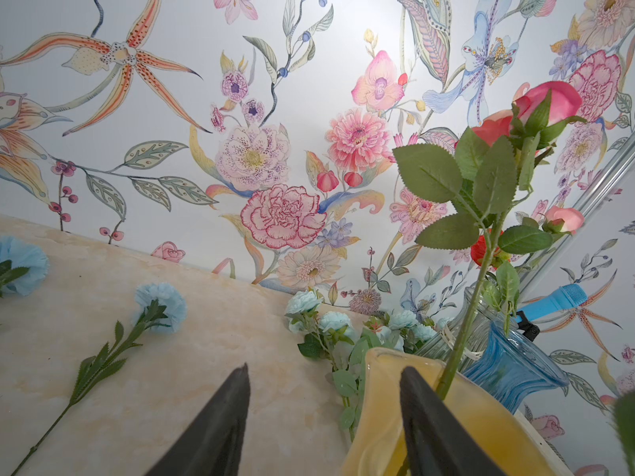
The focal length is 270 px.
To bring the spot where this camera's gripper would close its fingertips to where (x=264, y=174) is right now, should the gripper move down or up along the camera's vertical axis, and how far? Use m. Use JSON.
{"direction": "up", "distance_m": 0.152}

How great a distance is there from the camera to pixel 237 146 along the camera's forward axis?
1.426 feet

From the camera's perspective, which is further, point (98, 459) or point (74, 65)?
point (74, 65)

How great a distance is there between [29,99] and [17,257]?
0.196 metres

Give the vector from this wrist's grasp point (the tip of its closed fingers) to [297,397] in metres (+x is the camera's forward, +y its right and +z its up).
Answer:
(0.287, -0.030, -0.163)

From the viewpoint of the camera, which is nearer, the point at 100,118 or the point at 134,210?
the point at 100,118

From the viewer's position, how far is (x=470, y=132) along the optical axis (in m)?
0.292

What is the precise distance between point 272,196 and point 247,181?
0.050m

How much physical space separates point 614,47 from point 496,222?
2.238ft

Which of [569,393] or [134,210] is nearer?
[134,210]

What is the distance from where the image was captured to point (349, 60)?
1.380 feet

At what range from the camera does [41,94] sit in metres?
0.349

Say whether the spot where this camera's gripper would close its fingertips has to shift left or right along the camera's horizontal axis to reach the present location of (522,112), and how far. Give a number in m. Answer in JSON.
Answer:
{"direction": "right", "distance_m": 0.192}

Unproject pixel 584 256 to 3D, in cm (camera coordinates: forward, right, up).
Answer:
(71.1, 73.4, -4.8)

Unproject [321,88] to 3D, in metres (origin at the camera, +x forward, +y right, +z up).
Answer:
(0.428, 0.007, 0.228)

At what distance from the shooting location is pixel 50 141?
37.2cm

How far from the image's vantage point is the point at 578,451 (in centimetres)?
62.3

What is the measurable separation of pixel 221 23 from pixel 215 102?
94 mm

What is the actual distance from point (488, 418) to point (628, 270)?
2.629 feet

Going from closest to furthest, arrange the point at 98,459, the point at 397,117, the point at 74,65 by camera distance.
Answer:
the point at 98,459
the point at 74,65
the point at 397,117

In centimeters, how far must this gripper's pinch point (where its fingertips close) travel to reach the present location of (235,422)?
3.1

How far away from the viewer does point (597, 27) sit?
0.511m

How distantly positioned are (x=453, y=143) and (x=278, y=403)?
0.543 meters

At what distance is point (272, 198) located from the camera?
1.604 feet

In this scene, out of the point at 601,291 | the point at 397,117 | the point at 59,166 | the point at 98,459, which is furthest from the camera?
the point at 601,291

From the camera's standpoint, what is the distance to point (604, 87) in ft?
1.907

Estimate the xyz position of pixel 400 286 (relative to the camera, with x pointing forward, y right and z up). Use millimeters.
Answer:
(687, 216, -118)
